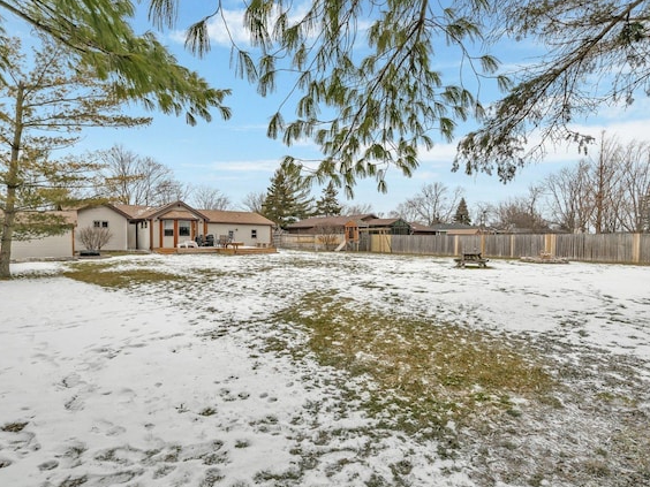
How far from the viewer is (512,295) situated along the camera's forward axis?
7046 millimetres

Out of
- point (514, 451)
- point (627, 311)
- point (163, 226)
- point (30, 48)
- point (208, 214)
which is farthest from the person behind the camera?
point (208, 214)

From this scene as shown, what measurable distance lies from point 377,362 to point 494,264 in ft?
41.7

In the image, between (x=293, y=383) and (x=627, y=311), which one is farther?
(x=627, y=311)

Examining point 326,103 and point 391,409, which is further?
point 326,103

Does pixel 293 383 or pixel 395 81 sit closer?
pixel 293 383

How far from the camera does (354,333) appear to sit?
15.4 feet

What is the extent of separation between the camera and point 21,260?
1586 centimetres

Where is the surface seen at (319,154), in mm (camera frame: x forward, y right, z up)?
(3937, -52, 1066)

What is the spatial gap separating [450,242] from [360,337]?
1871cm

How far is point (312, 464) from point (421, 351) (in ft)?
7.59

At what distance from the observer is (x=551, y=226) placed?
34351 mm

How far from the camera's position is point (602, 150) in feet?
67.4

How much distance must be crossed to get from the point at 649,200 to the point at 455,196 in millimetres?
24716

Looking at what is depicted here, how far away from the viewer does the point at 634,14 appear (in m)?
3.20

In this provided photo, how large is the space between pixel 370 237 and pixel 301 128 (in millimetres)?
22726

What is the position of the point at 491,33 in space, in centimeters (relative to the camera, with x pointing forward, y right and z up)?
(350, 183, 230)

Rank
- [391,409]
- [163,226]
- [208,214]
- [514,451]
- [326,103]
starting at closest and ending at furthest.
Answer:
[514,451], [391,409], [326,103], [163,226], [208,214]

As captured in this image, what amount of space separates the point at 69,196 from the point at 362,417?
11.6 m

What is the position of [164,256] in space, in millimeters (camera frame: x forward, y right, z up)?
(17741, -8458, -673)

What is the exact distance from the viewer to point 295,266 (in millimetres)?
13117

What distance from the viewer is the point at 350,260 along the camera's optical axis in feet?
53.2

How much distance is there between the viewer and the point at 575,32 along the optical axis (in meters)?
3.55
